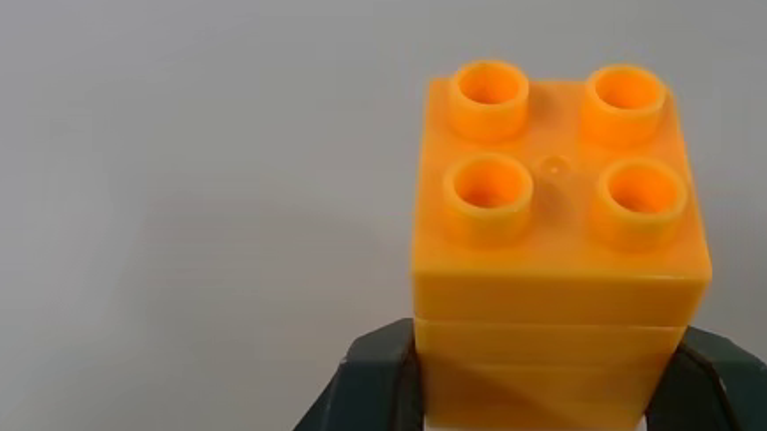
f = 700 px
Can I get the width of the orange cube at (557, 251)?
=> Around 3.2 cm, I'd say.
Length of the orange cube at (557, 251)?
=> I'd say 4.8 cm.
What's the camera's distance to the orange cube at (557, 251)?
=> Approximately 7.6 cm.
